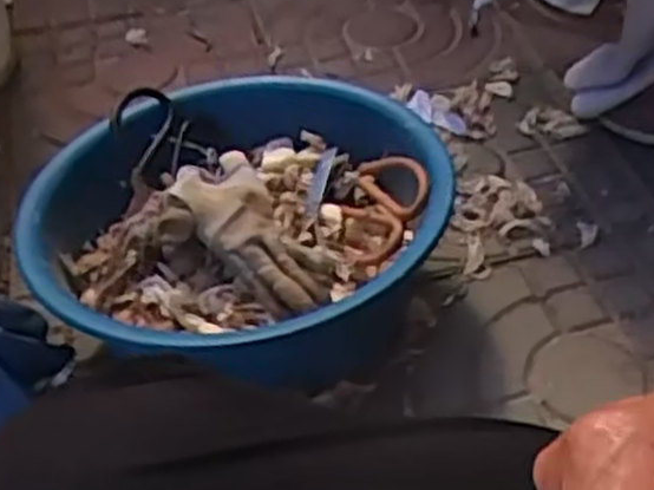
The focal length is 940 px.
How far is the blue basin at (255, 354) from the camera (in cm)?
80.1
